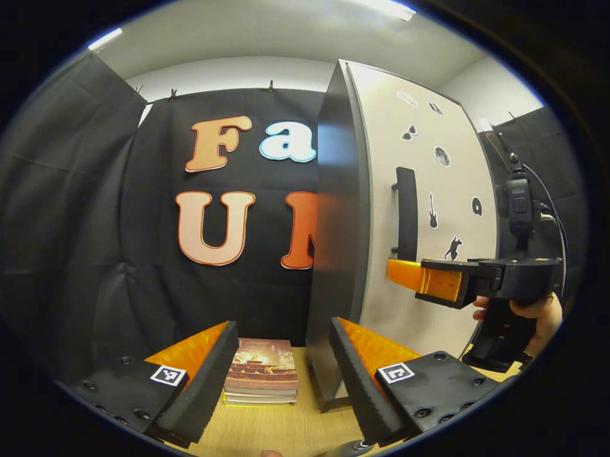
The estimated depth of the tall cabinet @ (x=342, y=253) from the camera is 362 millimeters.
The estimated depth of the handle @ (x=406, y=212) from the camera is 246 millimeters.
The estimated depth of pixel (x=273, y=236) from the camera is 696 millimeters.
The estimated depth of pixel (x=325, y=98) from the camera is 510 millimeters.
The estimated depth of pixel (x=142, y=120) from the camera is 630 millimeters.
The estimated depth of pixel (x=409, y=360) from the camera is 72 millimeters.
